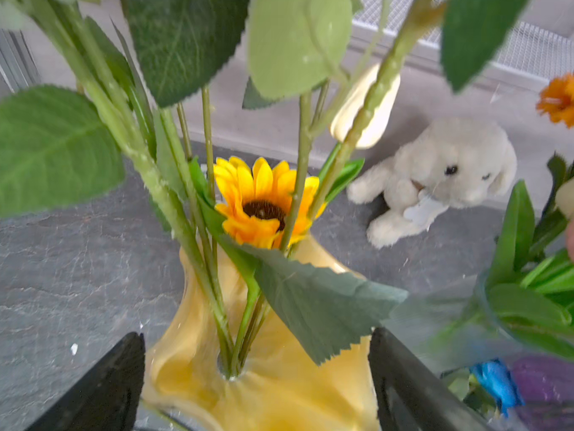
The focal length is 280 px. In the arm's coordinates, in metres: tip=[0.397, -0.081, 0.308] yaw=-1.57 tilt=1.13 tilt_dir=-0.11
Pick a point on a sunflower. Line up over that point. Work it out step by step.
Sunflower: pixel (260, 206)
Spot straight below the gripper: (195, 398)
Gap right in the picture ≈ 0.010 m
Gap up in the picture ≈ 0.076 m
Picture right, in the arm's axes = (cos(yaw), sin(yaw)) = (cos(-1.57), sin(-1.57)) = (0.001, -1.000)
Picture up, in the arm's axes = (-sin(yaw), cos(yaw)) = (1.000, 0.001)
Move = gap right × picture right + gap up × picture up = 0.010 × (0.001, -1.000) + 0.076 × (1.000, 0.001) = (0.076, -0.010) m
Goal = tip + move = (0.397, -0.081) + (0.076, -0.010) = (0.473, -0.091) m
Length of the move = √(0.076² + (-0.010)²) = 0.077 m
Lined up before the move (within 0.02 m)? 0.077 ≥ 0.02, so no
